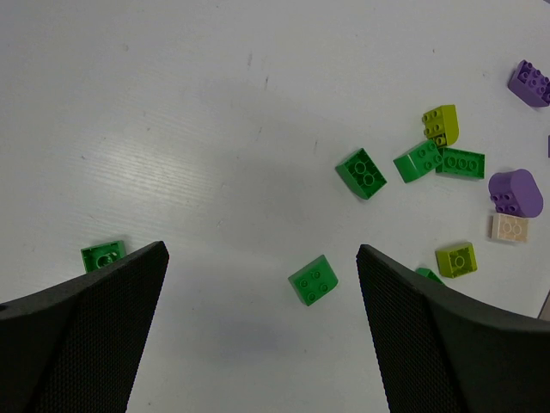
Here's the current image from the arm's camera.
(1) Depth reading at the purple rounded brick at x=516, y=195?
Solution: about 402 millimeters
(2) Depth reading at the stray green brick at x=312, y=283?
Solution: about 343 millimeters
(3) Hey, how wide's the stray green brick at x=312, y=283?
Solution: about 46 millimeters
